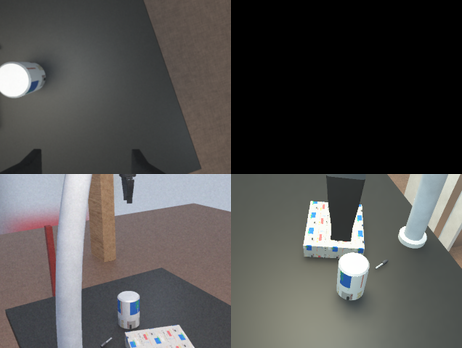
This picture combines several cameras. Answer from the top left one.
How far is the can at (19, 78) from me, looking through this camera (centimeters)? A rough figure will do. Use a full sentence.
The estimated depth of the can at (19, 78) from the camera is 40 cm.
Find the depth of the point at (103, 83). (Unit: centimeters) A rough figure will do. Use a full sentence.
Seen from the camera, the point at (103, 83) lies at a depth of 52 cm.
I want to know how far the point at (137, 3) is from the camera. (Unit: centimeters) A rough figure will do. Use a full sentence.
The point at (137, 3) is at a depth of 50 cm.
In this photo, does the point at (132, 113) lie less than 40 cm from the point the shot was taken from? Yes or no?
No
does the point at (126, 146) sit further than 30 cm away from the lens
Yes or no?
Yes
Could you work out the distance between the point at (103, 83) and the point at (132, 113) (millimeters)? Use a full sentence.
The straight-line distance between the point at (103, 83) and the point at (132, 113) is 109 mm.
